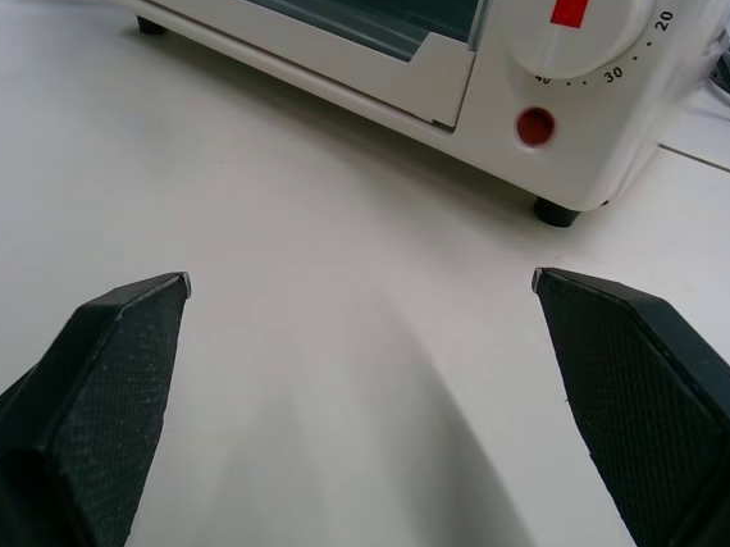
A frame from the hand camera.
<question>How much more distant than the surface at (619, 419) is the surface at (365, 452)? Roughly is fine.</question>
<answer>5 cm behind.</answer>
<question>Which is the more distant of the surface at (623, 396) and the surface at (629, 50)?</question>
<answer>The surface at (629, 50) is the farther one.</answer>
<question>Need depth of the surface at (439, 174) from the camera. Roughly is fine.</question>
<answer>Close to 24 cm.</answer>
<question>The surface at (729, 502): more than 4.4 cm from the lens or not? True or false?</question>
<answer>True</answer>
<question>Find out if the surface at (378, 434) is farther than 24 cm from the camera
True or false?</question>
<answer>False</answer>
